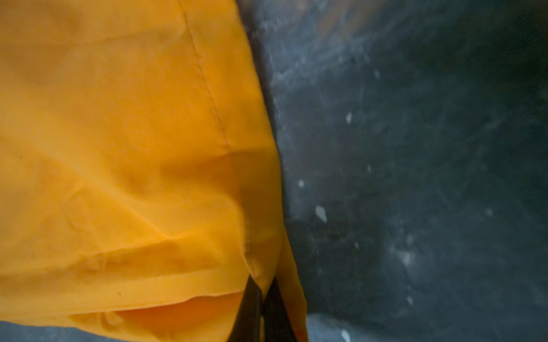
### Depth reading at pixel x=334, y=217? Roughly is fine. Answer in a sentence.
Its depth is about 82 mm.

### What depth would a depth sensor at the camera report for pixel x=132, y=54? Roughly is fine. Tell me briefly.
Close to 83 mm.

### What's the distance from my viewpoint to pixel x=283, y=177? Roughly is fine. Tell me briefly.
86 mm.

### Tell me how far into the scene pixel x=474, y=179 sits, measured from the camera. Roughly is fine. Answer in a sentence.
Its depth is about 64 mm.

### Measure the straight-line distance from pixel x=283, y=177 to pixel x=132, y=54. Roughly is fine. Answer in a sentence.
They're about 83 mm apart.

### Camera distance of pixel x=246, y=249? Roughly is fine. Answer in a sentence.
I'd say 82 mm.

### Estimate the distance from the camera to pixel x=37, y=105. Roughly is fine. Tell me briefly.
Close to 97 mm.

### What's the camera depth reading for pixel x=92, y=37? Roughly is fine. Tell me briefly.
86 mm or so.

